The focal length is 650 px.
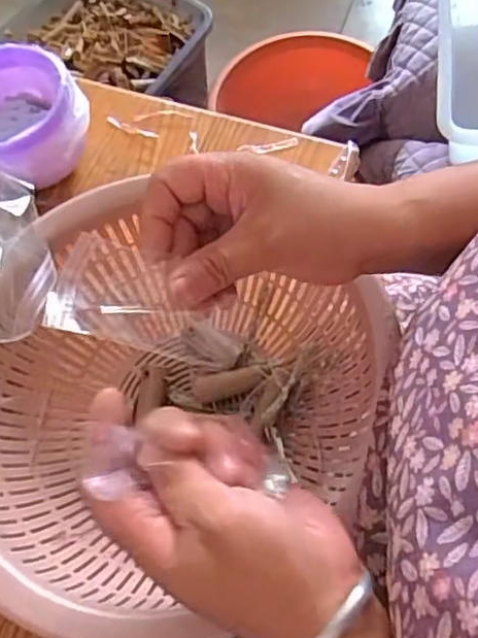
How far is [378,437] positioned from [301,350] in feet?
0.49

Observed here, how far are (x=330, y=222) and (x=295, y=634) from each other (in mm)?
183

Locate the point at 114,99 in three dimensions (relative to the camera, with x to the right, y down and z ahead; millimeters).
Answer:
(-120, -217, 639)

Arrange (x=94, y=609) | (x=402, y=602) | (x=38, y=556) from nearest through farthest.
(x=402, y=602)
(x=94, y=609)
(x=38, y=556)

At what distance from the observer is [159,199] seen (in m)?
0.34

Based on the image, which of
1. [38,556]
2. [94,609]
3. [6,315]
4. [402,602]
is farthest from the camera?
[6,315]

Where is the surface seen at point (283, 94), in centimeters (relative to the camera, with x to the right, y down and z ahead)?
(8.9, -44.1, 123.6)

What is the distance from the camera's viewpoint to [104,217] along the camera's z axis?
473mm

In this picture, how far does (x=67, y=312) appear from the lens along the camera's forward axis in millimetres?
329

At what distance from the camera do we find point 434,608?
0.24m

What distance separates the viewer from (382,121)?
31.42 inches

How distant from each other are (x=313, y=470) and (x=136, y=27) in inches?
35.26

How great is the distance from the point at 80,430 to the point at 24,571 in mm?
125

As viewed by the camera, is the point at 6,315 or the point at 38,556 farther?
the point at 6,315

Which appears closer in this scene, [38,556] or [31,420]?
[38,556]

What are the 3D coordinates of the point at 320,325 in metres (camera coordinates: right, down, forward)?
(0.063, 0.003, 0.492)

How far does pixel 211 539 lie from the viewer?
28.8cm

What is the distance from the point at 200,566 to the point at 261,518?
30mm

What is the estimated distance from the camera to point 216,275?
0.34 m

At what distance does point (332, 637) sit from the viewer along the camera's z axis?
0.28m

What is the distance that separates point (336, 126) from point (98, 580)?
1.959 ft

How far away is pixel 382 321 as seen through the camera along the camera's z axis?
41.1 centimetres

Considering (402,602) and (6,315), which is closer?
(402,602)
